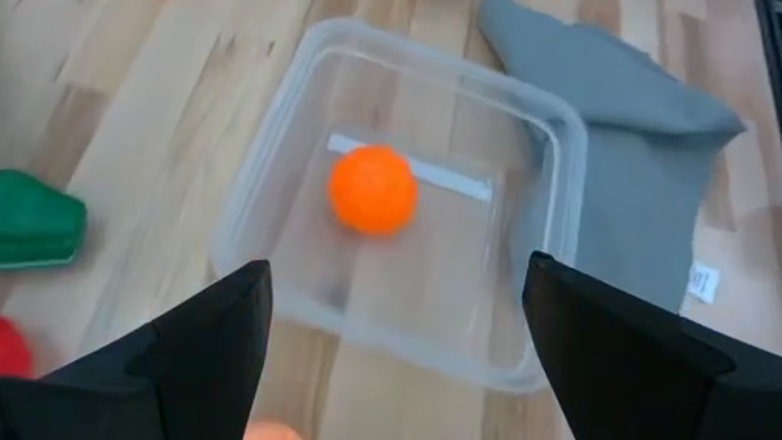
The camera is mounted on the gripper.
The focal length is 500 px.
Looking at this photo, what's the depth of the orange toy fruit at <372, 180>?
=> Around 27.9 cm.
Tell me how wide the orange toy fruit at <372, 180> is.
=> Around 5.0 cm.
